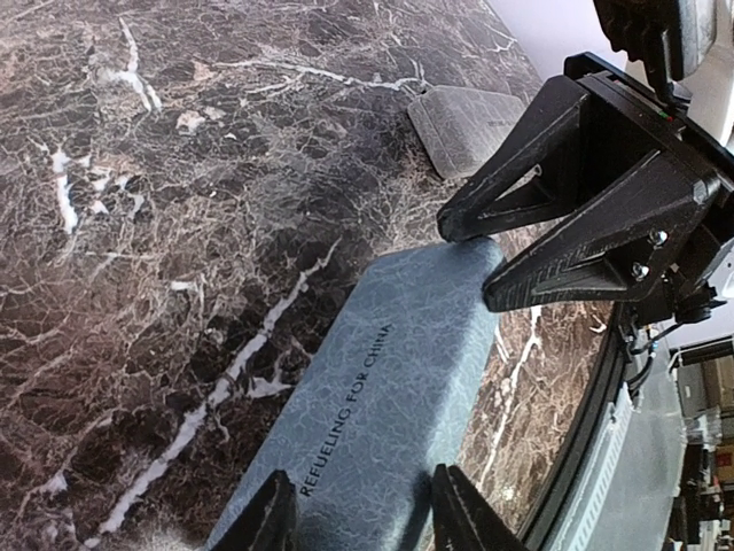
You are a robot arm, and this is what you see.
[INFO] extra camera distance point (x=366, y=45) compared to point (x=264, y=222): 94mm
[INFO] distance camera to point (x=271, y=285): 176mm
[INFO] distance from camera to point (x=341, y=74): 246mm
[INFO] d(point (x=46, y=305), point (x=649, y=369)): 662mm
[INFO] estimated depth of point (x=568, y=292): 128mm
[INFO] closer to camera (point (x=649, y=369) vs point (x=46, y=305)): point (x=46, y=305)
